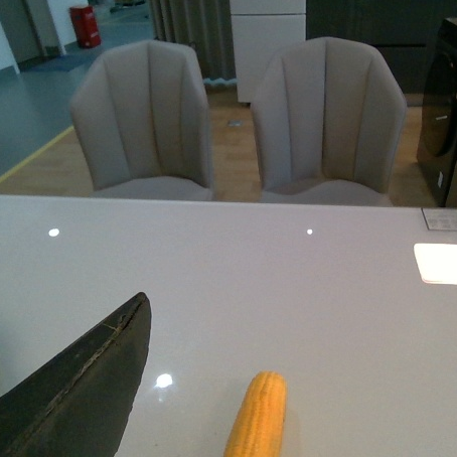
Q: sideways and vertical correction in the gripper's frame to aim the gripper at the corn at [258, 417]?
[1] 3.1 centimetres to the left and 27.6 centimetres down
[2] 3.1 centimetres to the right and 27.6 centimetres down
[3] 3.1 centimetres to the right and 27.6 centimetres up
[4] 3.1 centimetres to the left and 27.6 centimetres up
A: [1] 3.1 centimetres to the left and 27.6 centimetres down
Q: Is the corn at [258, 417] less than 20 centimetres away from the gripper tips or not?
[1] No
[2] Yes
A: [1] No
